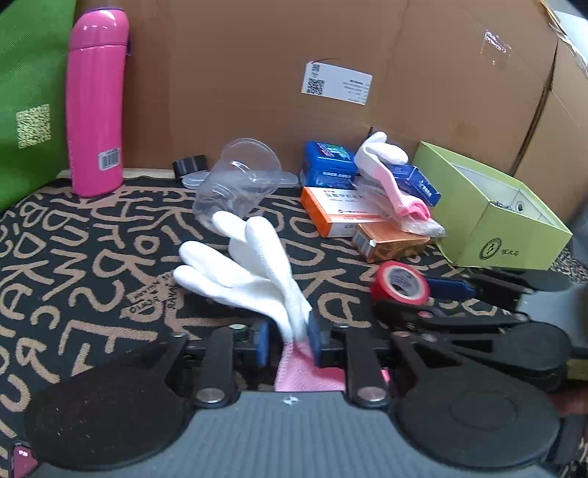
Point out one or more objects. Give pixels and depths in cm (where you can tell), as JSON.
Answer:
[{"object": "pink cuff", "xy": [300, 371]}, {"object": "patterned black-and-tan mat", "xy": [74, 235], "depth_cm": 17.5}]

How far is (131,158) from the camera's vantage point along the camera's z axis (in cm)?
27.3

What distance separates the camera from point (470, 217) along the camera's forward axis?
23.1cm

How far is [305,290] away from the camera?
194 mm

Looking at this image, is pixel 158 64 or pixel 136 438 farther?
pixel 158 64

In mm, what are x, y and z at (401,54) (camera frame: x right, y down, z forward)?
(125, -223, 232)

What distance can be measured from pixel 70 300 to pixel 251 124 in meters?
0.24

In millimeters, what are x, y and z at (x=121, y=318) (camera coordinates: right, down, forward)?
(-103, 41, 140)

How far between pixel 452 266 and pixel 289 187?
0.20 metres

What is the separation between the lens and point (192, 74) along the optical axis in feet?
0.74

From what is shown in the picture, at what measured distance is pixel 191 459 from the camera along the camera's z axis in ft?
0.13

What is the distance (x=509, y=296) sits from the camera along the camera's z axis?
141 mm

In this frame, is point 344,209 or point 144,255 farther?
point 344,209

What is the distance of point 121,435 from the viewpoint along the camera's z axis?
4.0cm

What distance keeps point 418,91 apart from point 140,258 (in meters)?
0.34

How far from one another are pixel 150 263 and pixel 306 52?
9.76 inches

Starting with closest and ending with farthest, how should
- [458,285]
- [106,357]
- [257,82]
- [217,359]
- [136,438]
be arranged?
[136,438] < [217,359] < [106,357] < [458,285] < [257,82]

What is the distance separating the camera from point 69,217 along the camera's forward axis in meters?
0.19
